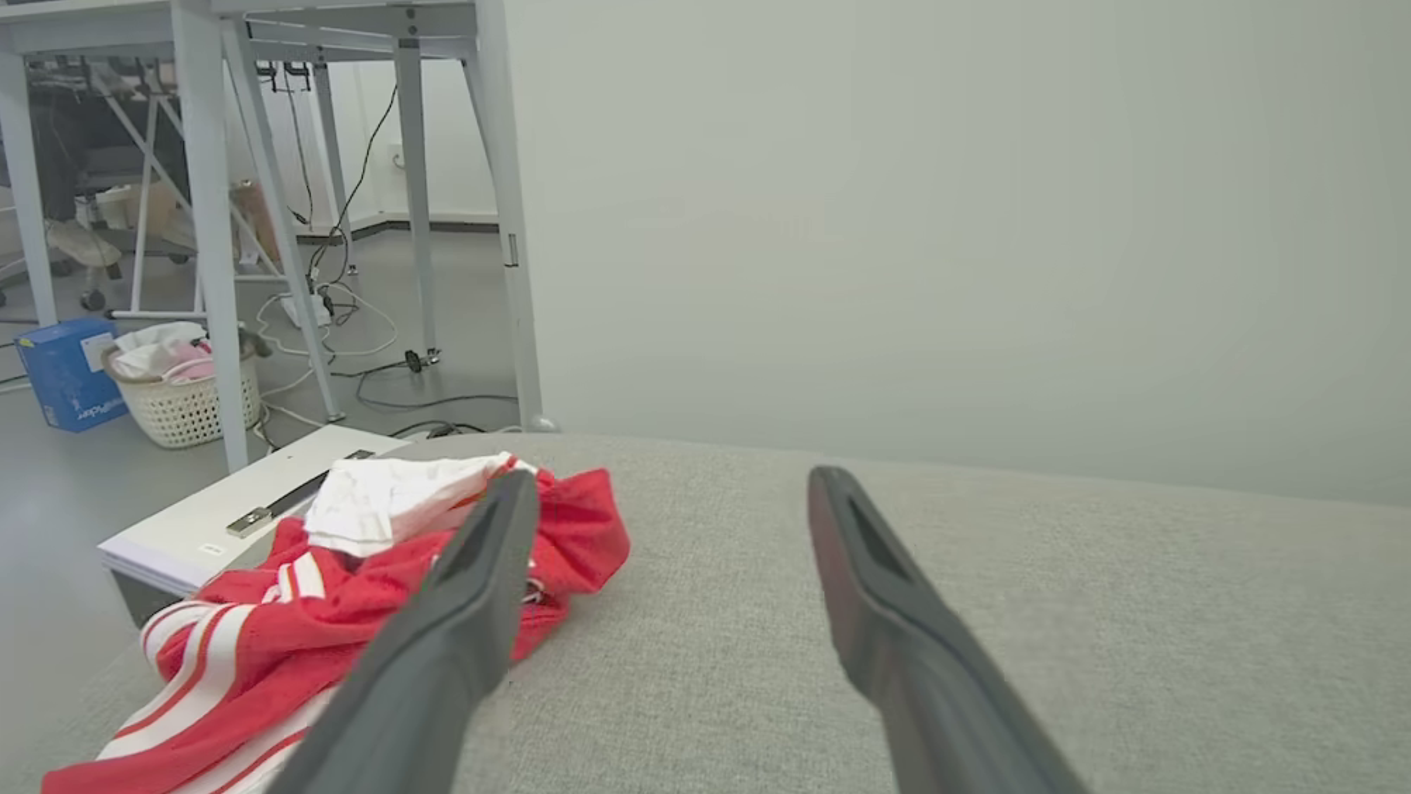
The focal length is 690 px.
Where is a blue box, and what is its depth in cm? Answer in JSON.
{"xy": [59, 349], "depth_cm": 131.7}
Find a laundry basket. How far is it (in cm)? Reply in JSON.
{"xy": [172, 406], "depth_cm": 124.9}
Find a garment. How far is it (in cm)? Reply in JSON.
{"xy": [253, 648], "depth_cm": 23.6}
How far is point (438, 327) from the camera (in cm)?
193.4
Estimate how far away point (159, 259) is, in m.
2.39
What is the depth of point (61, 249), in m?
2.13
